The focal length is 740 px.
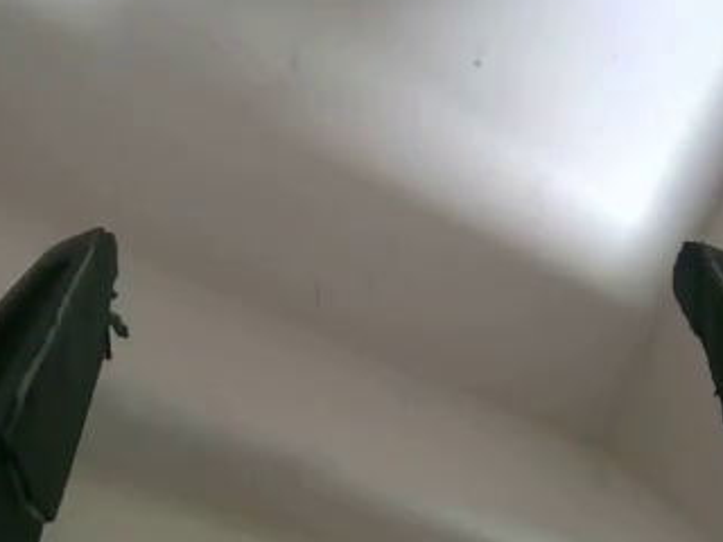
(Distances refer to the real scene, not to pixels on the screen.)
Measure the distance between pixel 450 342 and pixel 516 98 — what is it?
98 millimetres

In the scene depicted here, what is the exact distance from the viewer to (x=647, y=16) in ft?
0.94

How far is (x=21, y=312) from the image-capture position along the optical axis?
97 millimetres

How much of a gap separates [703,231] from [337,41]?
0.16 metres

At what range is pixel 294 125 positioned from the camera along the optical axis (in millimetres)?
266

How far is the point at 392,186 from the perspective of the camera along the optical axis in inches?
10.95

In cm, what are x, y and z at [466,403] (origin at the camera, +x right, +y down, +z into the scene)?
(4.2, 5.3, 29.8)

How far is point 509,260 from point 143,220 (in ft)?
0.46

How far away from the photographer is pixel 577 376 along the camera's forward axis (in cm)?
31.0

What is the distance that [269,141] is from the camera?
0.27 metres

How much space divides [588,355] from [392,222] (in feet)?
0.34

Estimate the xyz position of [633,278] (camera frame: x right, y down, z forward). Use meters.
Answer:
(0.113, 0.003, 0.309)

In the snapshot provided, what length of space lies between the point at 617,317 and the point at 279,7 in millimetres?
183

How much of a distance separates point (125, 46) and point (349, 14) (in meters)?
0.08

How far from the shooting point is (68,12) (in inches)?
9.54

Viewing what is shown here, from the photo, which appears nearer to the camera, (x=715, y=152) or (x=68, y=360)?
(x=68, y=360)

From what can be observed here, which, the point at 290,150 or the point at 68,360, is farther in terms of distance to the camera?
the point at 290,150

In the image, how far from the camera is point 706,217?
0.983 feet

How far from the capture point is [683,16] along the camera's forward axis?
11.47 inches

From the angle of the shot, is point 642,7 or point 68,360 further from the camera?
point 642,7

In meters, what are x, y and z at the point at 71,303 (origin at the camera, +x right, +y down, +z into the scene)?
(-0.041, 0.005, 0.103)
